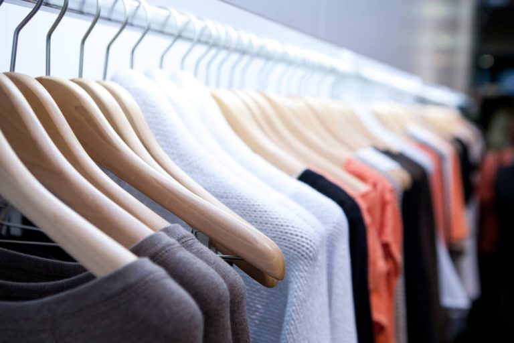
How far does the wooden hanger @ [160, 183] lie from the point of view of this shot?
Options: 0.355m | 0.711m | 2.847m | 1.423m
0.711m
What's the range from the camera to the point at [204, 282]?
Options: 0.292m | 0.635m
0.635m
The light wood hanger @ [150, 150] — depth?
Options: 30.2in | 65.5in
30.2in
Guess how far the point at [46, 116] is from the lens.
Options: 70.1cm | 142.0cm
70.1cm
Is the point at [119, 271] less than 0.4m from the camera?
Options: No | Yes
No
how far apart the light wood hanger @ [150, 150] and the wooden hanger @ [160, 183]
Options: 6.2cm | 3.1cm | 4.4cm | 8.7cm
6.2cm
